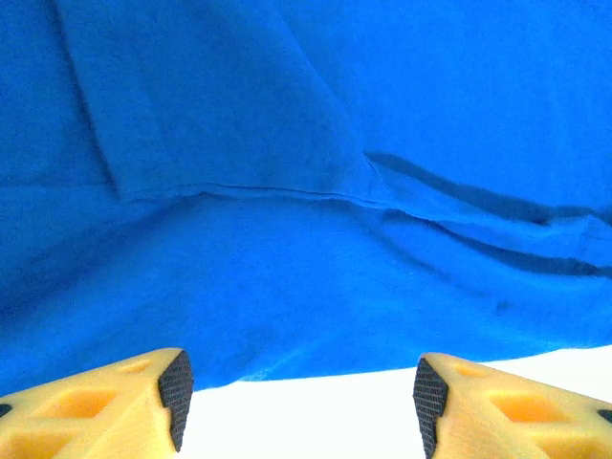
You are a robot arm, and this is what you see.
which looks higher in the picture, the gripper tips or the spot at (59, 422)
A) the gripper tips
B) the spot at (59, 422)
A) the gripper tips
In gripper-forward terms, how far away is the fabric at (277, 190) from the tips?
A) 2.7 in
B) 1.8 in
A) 2.7 in
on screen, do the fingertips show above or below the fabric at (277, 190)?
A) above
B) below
B) below
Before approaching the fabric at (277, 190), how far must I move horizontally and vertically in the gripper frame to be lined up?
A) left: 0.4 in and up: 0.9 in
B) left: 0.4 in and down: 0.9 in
A) left: 0.4 in and up: 0.9 in
